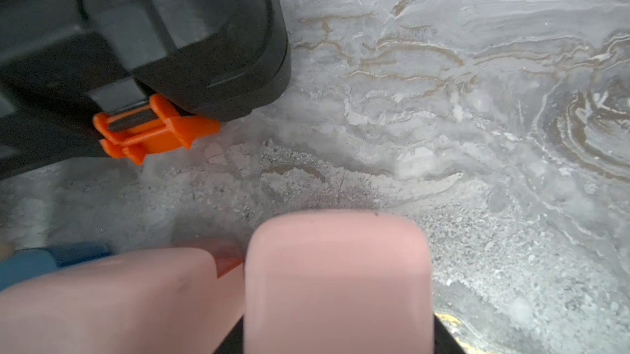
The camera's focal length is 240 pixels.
<question>In 3D, how far are the fingertips from the black case at 104,39 in centimetres? Leave out the unit.</question>
<answer>12.3</answer>
